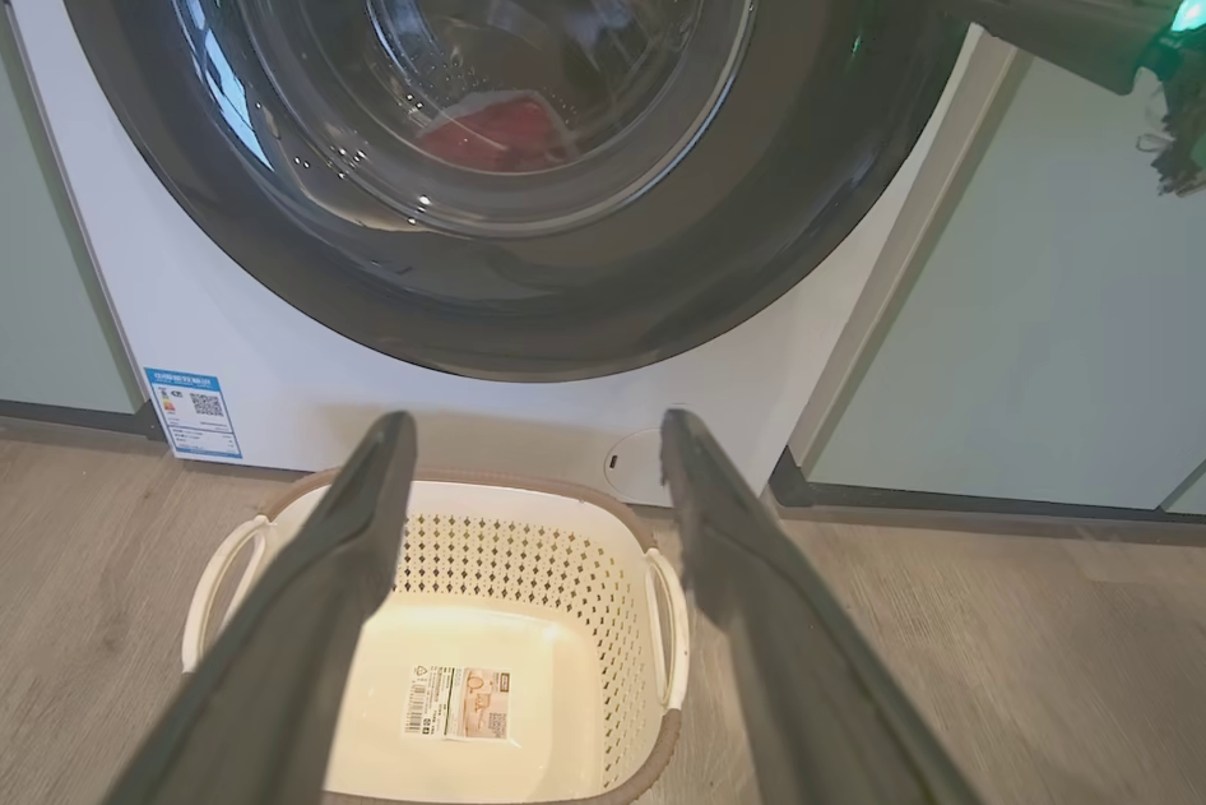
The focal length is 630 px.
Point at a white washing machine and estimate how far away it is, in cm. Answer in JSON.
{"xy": [165, 322], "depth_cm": 53.7}
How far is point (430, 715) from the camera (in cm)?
50.0
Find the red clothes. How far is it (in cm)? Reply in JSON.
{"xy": [497, 132], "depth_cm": 43.9}
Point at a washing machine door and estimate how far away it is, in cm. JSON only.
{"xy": [766, 208], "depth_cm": 40.7}
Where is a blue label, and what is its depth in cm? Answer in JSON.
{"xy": [191, 412], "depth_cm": 60.8}
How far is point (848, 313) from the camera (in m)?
0.51
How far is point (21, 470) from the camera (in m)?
0.68
